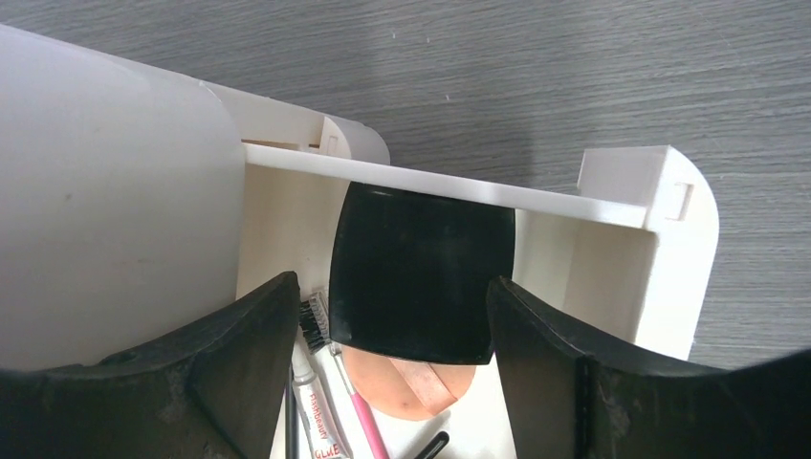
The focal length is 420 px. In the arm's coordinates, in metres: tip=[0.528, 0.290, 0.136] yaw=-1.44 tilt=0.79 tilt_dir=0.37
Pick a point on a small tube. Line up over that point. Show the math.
Small tube: pixel (305, 378)
Where the gripper would land: (395, 281)
Offset right in the picture ≈ -0.046 m
Offset up in the picture ≈ -0.051 m
Picture right, in the arm's axes = (cos(yaw), sin(yaw)) = (cos(-1.44), sin(-1.44)) = (0.130, -0.991)
Picture up, in the arm's axes = (-sin(yaw), cos(yaw)) = (0.991, 0.130)
Move = offset right × picture right + offset up × picture up = -0.046 × (0.130, -0.991) + (-0.051) × (0.991, 0.130) = (-0.057, 0.039) m
Target = tip + move = (0.528, 0.290) + (-0.057, 0.039) = (0.471, 0.329) m
Distance to move = √((-0.057)² + 0.039²) = 0.069 m
Lined up before the move (within 0.02 m)? 0.069 ≥ 0.02, so no
